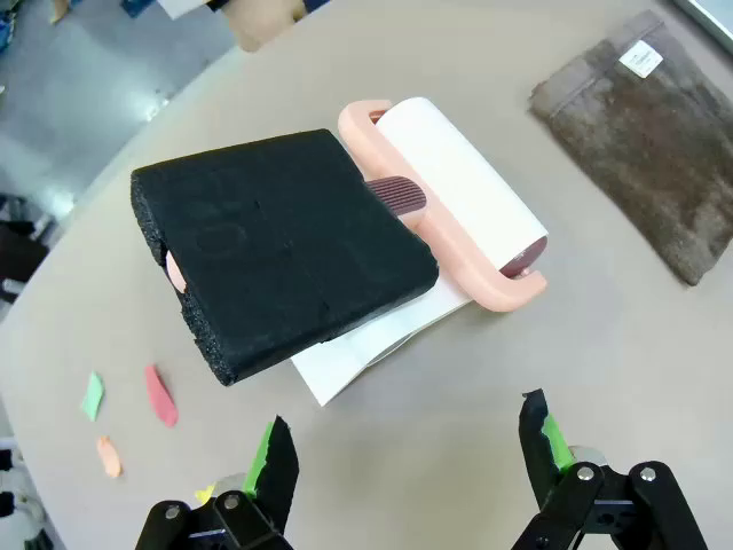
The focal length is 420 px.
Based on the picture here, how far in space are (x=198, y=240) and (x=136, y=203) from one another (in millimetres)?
31

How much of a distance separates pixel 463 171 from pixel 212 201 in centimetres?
11.9

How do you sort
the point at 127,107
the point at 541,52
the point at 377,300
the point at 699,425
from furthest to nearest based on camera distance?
1. the point at 127,107
2. the point at 541,52
3. the point at 699,425
4. the point at 377,300

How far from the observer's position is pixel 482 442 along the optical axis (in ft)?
0.727

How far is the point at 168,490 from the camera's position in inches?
9.89

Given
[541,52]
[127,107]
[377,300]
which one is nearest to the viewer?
[377,300]

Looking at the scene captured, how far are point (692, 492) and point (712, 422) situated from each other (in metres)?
0.048

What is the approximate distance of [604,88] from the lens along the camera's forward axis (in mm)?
229

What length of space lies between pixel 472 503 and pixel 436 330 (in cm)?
10.7

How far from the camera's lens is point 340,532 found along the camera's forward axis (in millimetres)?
227

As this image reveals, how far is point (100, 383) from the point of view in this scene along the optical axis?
0.276 meters

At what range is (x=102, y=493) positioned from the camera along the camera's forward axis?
0.262m

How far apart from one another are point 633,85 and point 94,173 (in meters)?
1.996

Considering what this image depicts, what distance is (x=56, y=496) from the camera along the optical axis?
271 mm

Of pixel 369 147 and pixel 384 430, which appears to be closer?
pixel 369 147

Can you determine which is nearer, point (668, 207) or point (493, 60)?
point (668, 207)

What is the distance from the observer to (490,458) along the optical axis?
0.219 metres

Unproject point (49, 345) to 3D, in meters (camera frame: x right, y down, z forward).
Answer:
(-0.285, 0.058, 0.295)

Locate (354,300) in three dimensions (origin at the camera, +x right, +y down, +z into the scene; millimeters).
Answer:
(-4, 6, 131)

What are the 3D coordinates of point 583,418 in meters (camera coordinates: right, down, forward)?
(0.127, 0.081, 0.212)

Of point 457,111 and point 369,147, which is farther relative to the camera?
point 457,111

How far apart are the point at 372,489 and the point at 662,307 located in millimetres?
211

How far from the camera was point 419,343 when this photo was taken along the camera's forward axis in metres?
0.238
